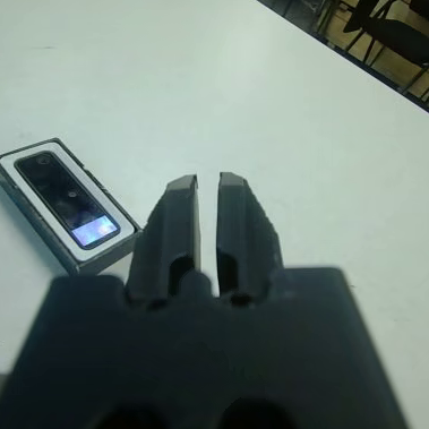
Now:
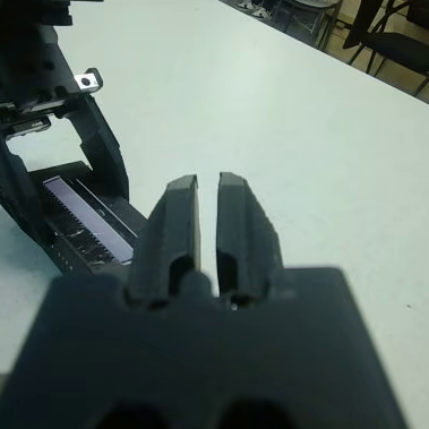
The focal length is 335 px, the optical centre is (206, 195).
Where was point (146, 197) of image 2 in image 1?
[135, 178]
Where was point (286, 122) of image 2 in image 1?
[275, 112]
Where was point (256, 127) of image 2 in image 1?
[245, 115]
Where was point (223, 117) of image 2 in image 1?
[215, 102]
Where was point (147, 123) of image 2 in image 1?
[140, 104]
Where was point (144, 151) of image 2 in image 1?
[136, 132]
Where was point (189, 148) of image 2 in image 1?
[179, 132]
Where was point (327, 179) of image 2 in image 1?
[307, 171]
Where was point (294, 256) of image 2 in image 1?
hidden
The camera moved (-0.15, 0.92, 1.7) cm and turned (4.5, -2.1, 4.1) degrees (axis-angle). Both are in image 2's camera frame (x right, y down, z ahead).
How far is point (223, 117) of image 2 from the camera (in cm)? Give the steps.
Match in image 1: (215, 102)
Lens distortion: small
Without the rotation = (215, 102) rotated by (-4.5, 2.1, -4.1) degrees = (221, 129)
Disparity in y = 129 - 117 = 12 px
Pixels from centre = 129 - 195 = -66 px
Depth = (focal length * move down - pixels from centre * move ahead) / disparity = (335 * 0.92 - (-66) * 1.7) / 12 = (308.2 - (-112.2)) / 12 = 420.4 / 12 = 35.0 cm
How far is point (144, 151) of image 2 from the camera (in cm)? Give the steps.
Match in image 1: (136, 132)
Lens distortion: small
Without the rotation = (136, 132) rotated by (-4.5, 2.1, -4.1) degrees = (146, 164)
Disparity in y = 164 - 151 = 13 px
Pixels from centre = 164 - 195 = -31 px
Depth = (focal length * move down - pixels from centre * move ahead) / disparity = (335 * 0.92 - (-31) * 1.7) / 13 = (308.2 - (-52.7)) / 13 = 360.9 / 13 = 27.8 cm
